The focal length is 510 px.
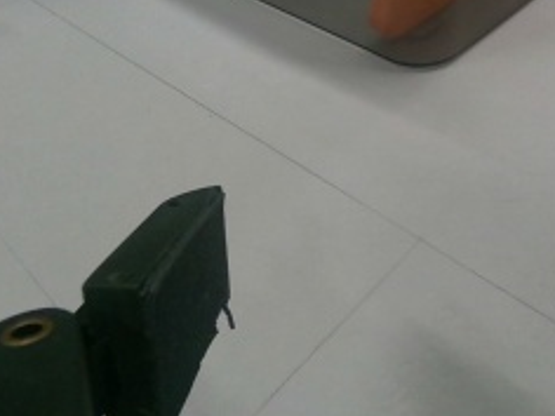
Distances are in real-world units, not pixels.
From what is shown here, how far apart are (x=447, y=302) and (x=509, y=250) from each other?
2.7 centimetres

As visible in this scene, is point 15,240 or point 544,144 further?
point 15,240

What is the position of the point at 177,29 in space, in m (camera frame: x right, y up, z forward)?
(-0.051, 0.095, 0.278)

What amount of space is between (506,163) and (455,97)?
1.60 inches

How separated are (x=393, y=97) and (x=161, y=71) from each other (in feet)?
0.380

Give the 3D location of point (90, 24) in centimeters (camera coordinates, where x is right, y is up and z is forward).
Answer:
(-10.2, 10.3, 29.9)

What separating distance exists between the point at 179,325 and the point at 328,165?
12.2 cm

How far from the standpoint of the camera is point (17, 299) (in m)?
0.184

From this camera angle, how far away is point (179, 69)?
25.3cm

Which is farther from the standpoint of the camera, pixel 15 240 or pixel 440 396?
pixel 15 240

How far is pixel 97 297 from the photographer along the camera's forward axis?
2.76 inches

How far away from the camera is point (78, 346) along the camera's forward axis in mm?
66

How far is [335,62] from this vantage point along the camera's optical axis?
0.231 meters

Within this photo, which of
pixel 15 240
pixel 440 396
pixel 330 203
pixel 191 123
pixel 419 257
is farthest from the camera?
pixel 191 123

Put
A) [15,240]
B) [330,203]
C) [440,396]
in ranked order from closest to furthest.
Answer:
[440,396] < [330,203] < [15,240]

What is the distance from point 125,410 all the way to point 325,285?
9.3cm

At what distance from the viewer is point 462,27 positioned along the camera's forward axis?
214 millimetres

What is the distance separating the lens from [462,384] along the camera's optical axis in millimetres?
130

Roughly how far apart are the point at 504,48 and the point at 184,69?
14.9 centimetres

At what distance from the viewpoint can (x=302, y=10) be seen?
0.254m

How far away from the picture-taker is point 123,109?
0.792ft

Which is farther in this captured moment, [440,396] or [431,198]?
[431,198]

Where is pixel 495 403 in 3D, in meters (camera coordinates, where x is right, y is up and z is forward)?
(0.056, -0.050, 0.125)
